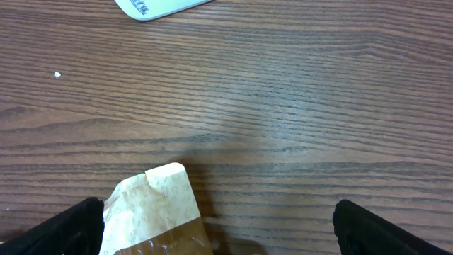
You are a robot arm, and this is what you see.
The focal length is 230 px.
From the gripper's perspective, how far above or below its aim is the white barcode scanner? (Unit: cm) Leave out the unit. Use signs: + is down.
-8.0
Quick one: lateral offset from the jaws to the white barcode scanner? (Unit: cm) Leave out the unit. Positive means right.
-6.8
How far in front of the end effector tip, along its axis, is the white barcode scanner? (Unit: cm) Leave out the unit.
14.1
